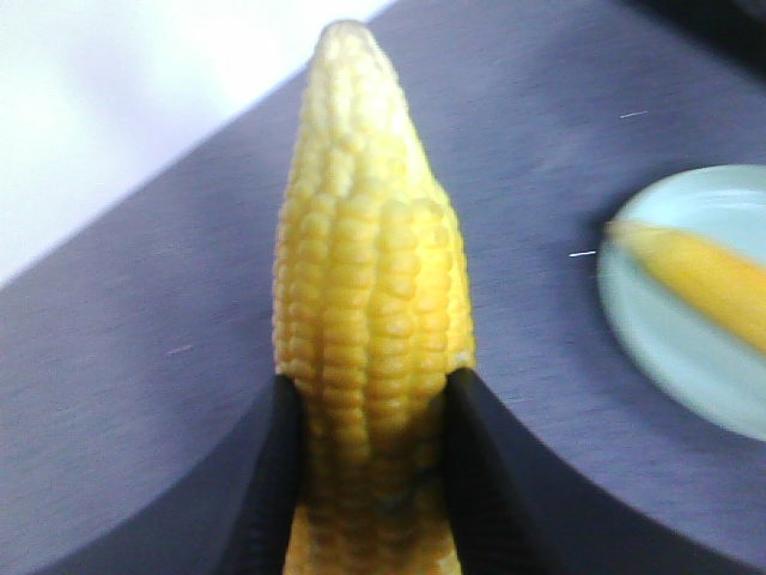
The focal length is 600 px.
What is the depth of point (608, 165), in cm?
47.6
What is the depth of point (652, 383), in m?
0.397
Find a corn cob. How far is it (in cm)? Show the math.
Pixel: (719, 282)
Opposite edges: (681, 298), (716, 243)
Span in pixels = √((716 − 681)² + (298 − 243)²) = 65 px
Actual span ≈ 4.2 cm
Distance from the camera = focal length × actual span ÷ span in pixels = 600 × 4.2 ÷ 65 = 38.8 cm
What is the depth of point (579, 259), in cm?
44.4
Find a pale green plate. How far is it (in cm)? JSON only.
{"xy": [700, 364], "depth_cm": 38.4}
